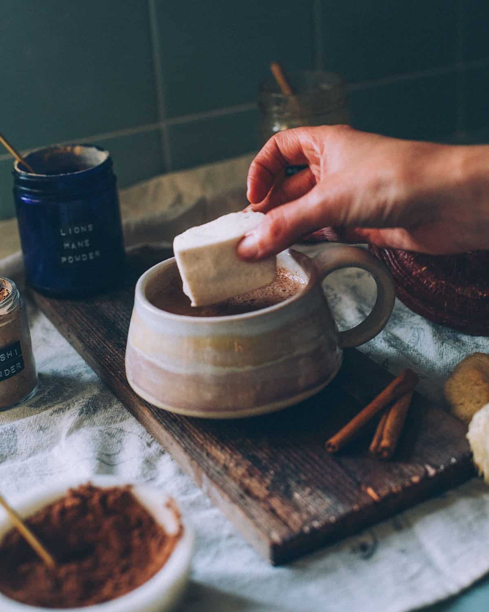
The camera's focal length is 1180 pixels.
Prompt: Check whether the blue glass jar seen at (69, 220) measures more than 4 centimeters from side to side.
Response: yes

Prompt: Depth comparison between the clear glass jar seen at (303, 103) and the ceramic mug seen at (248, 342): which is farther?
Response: the clear glass jar

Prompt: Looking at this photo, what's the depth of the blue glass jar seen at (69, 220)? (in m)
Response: 0.752 meters

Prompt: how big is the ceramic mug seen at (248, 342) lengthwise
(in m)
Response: 0.140 meters

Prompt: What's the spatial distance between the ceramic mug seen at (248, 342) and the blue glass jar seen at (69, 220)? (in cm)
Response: 21.1 centimeters

